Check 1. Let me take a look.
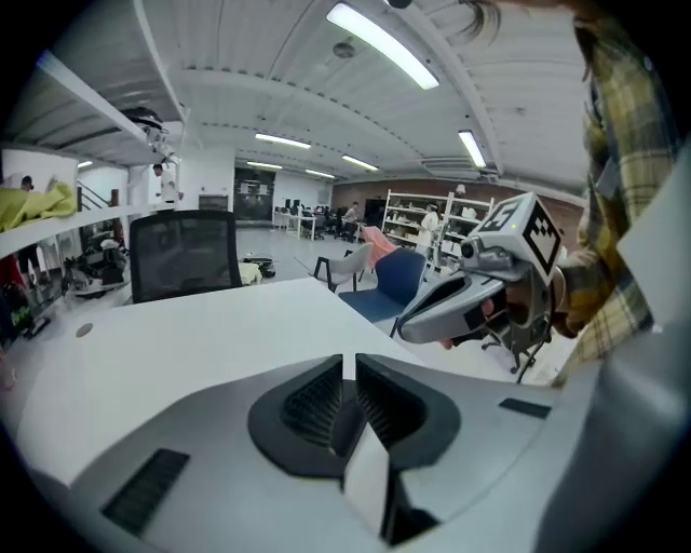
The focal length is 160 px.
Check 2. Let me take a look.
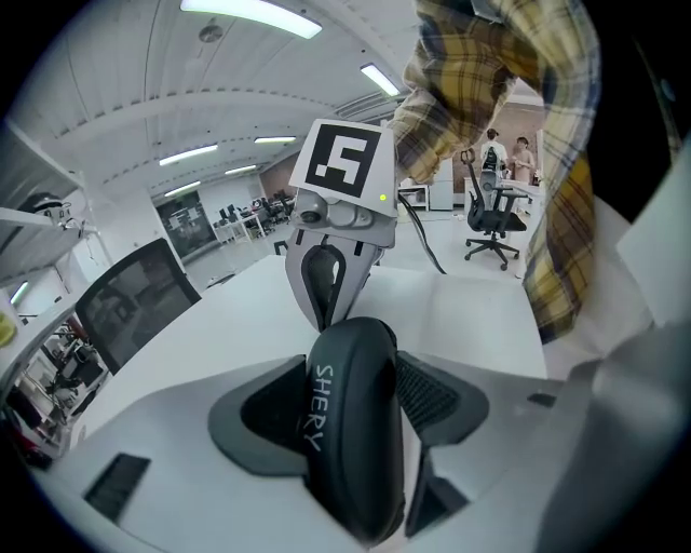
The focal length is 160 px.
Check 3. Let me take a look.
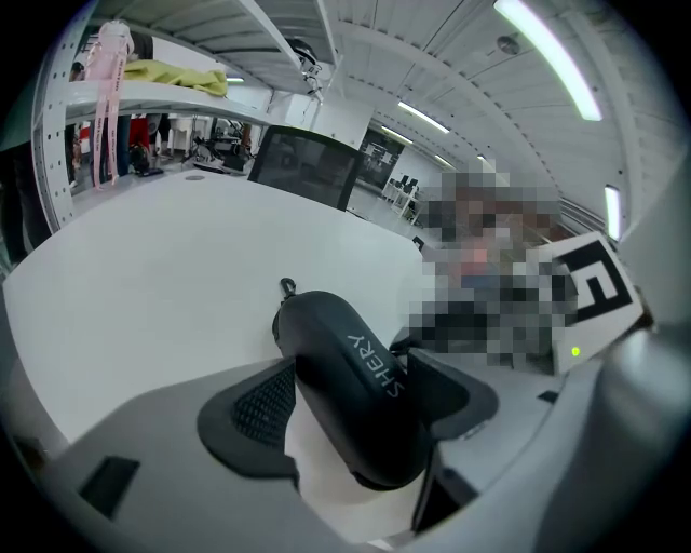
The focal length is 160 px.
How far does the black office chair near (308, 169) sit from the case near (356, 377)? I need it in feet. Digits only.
2.7
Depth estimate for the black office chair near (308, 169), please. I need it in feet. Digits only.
2.2
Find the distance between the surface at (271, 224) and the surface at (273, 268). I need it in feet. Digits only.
0.4
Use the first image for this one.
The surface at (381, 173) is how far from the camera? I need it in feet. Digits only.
16.7
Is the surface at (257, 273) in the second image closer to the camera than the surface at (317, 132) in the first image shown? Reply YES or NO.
YES
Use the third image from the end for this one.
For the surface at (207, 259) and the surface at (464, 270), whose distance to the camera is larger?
surface at (207, 259)
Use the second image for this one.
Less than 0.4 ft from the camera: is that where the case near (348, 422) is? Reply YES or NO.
YES
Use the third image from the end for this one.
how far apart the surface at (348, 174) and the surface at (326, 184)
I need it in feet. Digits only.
2.9
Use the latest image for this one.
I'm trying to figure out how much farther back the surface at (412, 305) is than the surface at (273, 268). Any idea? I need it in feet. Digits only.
0.2
